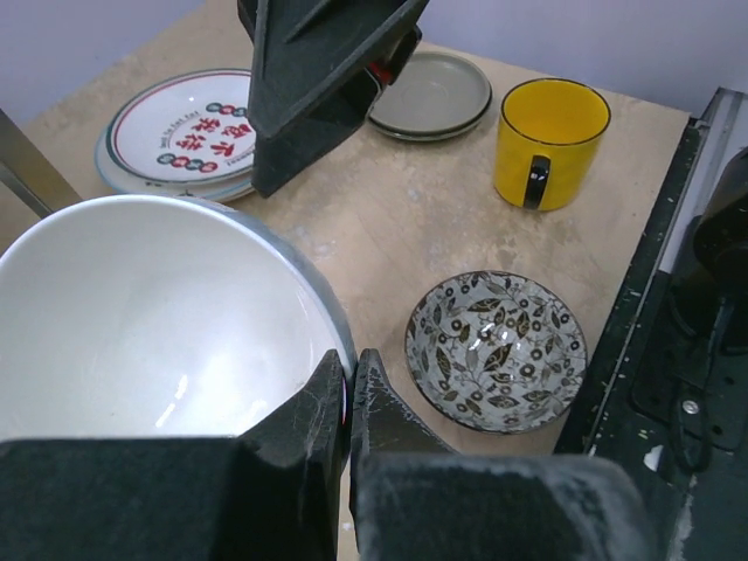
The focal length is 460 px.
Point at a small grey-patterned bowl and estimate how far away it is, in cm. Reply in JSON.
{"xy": [497, 350], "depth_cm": 34.6}
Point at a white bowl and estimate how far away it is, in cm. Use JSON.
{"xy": [159, 316], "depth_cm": 16.0}
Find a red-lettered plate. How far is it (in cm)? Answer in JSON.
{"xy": [185, 131], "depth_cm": 48.8}
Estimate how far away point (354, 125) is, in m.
0.273
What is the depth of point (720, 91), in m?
0.489
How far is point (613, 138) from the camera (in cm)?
47.6
